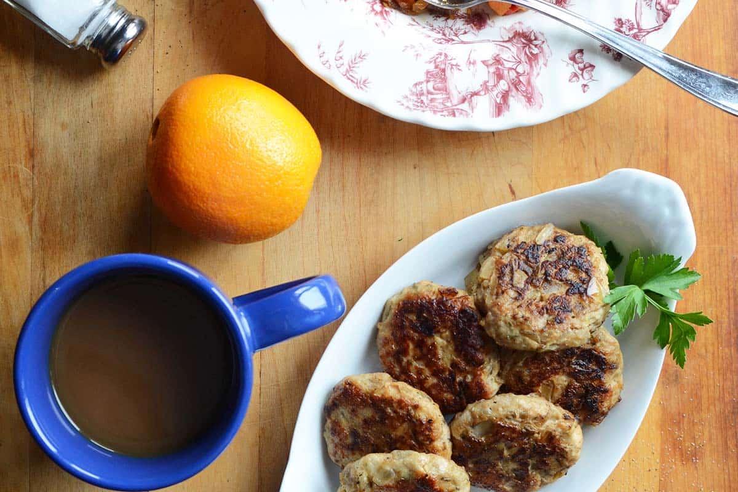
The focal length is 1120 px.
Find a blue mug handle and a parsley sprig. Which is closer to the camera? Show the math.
Blue mug handle: at (291, 309), depth ≈ 44.5 cm
Parsley sprig: at (652, 291), depth ≈ 51.8 cm
Comparison: 44.5 < 51.8
Closer to the camera: blue mug handle
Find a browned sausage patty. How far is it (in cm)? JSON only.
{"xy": [540, 288], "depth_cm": 51.0}
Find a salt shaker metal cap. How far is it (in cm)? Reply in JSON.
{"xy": [118, 37], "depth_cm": 52.1}
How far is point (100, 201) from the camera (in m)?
0.542
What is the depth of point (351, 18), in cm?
52.6
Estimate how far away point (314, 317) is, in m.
0.446
